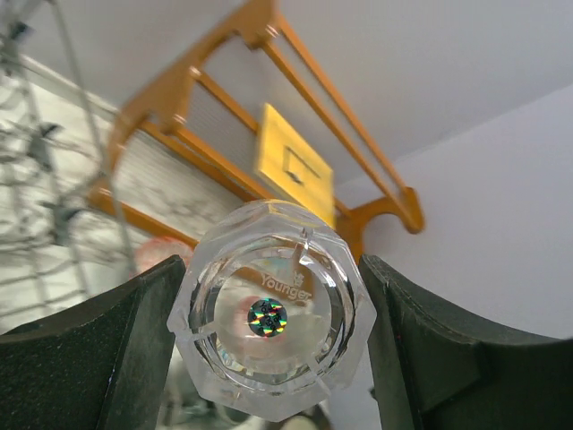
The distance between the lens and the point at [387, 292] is 0.105 metres.
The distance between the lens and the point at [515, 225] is 0.663 metres.
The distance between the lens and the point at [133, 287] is 0.105 metres.
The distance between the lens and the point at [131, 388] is 0.093 metres.
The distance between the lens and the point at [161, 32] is 0.455 metres.
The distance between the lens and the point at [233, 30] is 0.404 metres.
